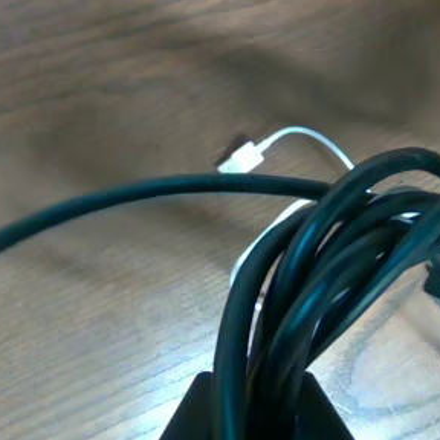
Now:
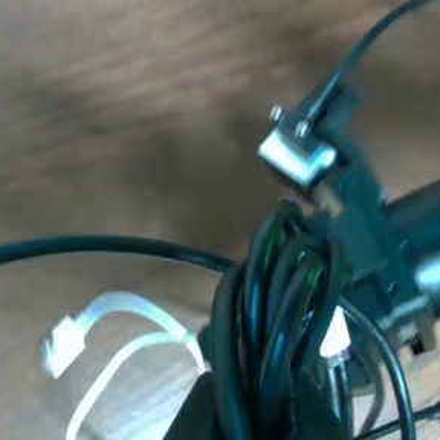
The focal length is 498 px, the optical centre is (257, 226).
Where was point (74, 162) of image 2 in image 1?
[137, 80]
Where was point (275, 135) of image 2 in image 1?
moved
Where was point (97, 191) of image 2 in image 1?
[161, 114]
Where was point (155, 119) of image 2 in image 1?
[227, 37]
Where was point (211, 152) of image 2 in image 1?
[287, 77]
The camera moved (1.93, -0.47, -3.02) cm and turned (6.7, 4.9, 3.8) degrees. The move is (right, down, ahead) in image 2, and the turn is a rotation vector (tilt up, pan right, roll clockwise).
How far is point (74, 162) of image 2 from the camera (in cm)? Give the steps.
In image 1: (137, 80)
Lens distortion: small
Without the rotation = (137, 80) rotated by (-6.7, -4.9, -3.8) degrees = (87, 148)
Shift in y = 148 − 162 = -14 px
Pixels from centre = 148 − 226 = -78 px
Depth = (focal length × move down − pixels from centre × move ahead) / shift = (498 × (-0.47) − (-78) × (-3.02)) / (-14) = (-234.06 − 235.56) / (-14) = -469.62 / (-14) = 33.5 cm
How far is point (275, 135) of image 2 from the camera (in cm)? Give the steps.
In image 1: it moved, so can't triangulate
Depth ≈ 25.3 cm
